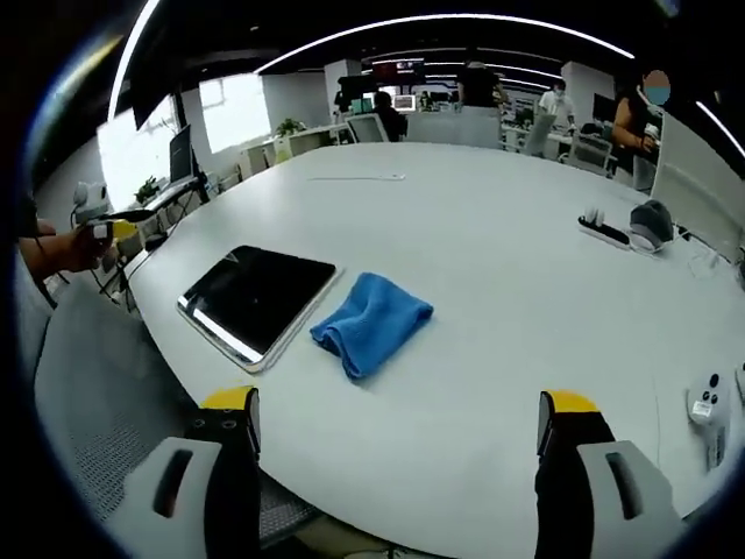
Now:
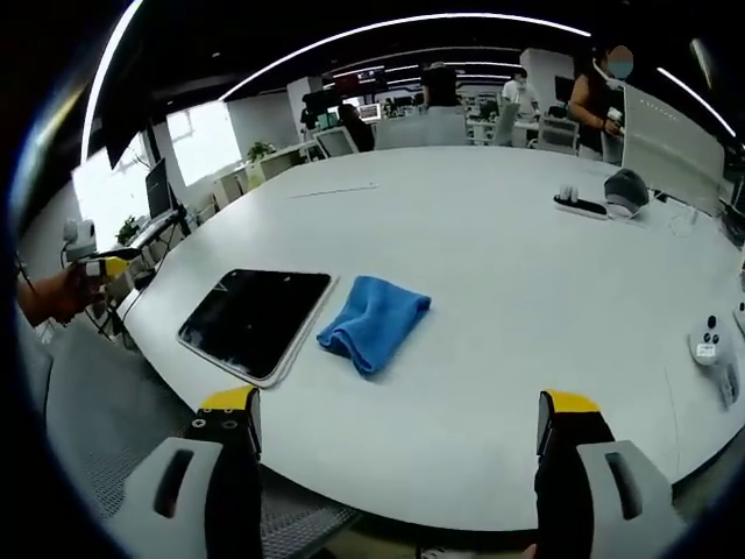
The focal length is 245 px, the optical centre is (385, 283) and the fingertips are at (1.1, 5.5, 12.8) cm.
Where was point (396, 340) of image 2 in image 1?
[389, 349]
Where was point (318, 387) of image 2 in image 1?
[305, 382]
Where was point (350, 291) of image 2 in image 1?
[353, 287]
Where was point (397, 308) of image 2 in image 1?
[397, 313]
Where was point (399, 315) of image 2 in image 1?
[398, 321]
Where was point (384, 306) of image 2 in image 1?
[384, 308]
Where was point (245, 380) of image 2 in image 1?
[236, 361]
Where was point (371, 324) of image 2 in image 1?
[367, 327]
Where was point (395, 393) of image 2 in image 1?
[384, 399]
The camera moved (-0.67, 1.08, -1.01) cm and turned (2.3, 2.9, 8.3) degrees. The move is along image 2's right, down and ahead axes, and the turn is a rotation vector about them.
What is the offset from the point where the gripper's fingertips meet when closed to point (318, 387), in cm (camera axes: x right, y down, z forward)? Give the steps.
Same point in image 1: (305, 382)
Lens distortion: small
With the camera's turn undone = (305, 382) rotated by (-2.3, -2.9, -8.3) degrees = (306, 407)
Parallax in y = 407 - 387 = 20 px
Pixels from centre = 407 - 283 = 124 px
Depth = (focal length * move down - pixels from centre * move ahead) / parallax = (245 * 1.08 - 124 * (-1.01)) / 20 = (264.6 - (-125.24)) / 20 = 389.84 / 20 = 19.5 cm
Right of the camera ~ -5.9 cm
Down from the camera ~ 9.0 cm
From the fingertips = (right, down, depth) - fingertips = (-5.9, 9.0, 19.5) - (1.1, 5.5, 12.8) = (-7.0, 3.5, 6.7) cm
Between the fingers? no
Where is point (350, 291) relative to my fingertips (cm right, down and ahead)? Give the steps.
Same point in image 1: (353, 287)
Lens distortion: small
With the camera's turn undone = (353, 287) rotated by (-2.3, -2.9, -8.3) degrees = (342, 302)
Parallax in y = 302 - 291 = 11 px
Pixels from centre = 302 - 283 = 19 px
Depth = (focal length * move down - pixels from centre * move ahead) / parallax = (245 * 1.08 - 19 * (-1.01)) / 11 = (264.6 - (-19.19)) / 11 = 283.79 / 11 = 25.8 cm
Right of the camera = (x - centre x) * depth / focal length = (350 - 385) * 25.8 / 245 = -3.7 cm
Down from the camera = (y - centre y) * depth / focal length = (291 - 283) * 25.8 / 245 = 0.8 cm
From the fingertips = (right, down, depth) - fingertips = (-3.7, 0.8, 25.8) - (1.1, 5.5, 12.8) = (-4.8, -4.7, 13.0) cm
Between the fingers? no
